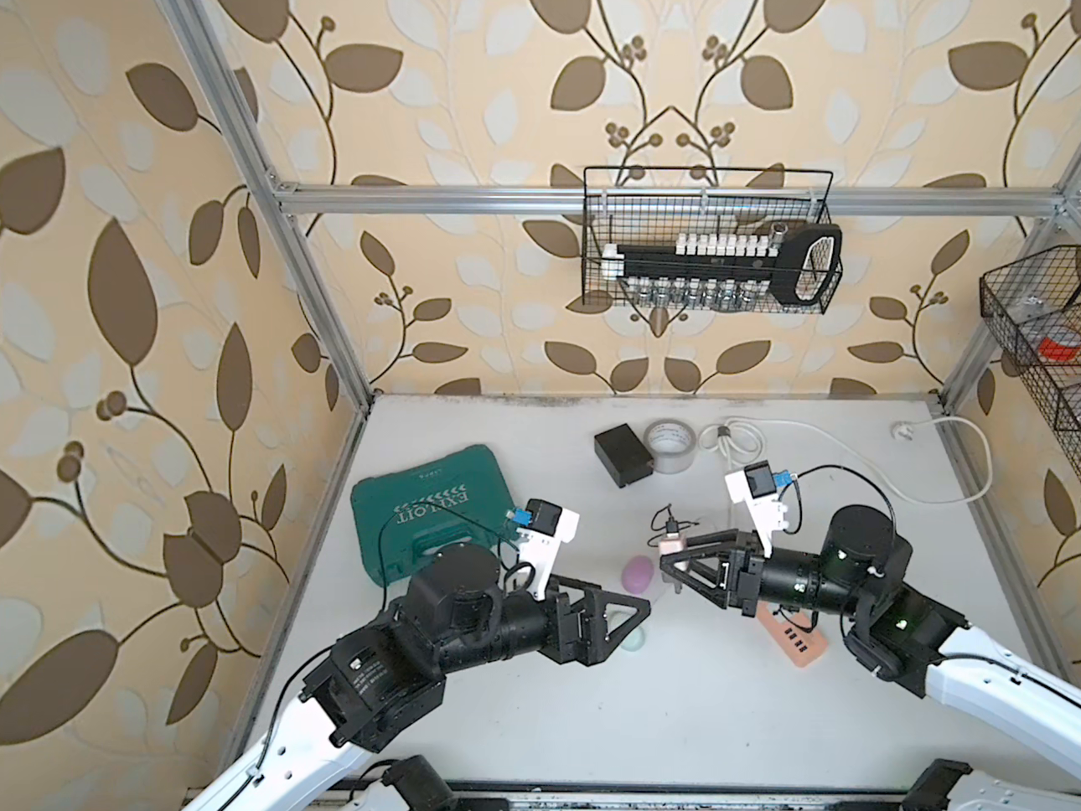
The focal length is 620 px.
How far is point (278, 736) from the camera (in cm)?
45.3
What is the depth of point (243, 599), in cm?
88.2
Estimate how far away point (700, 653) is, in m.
0.91
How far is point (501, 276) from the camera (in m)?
1.05
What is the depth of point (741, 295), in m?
0.90
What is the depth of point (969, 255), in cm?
102.2
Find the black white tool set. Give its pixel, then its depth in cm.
(803, 265), 84.9 cm
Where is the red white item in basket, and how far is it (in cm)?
(1057, 350), 82.1 cm
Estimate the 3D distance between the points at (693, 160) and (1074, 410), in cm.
59.9
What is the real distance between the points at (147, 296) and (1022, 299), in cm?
113.9
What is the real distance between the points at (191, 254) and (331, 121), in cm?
27.0
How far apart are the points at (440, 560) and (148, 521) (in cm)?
46.8
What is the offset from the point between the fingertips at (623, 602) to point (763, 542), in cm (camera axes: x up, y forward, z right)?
6.8, -3.7, 13.9
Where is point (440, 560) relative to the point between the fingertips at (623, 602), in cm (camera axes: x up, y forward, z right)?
6.9, -15.1, -14.7
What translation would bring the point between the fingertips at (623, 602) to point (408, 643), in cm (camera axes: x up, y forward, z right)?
-0.3, -13.2, -17.9
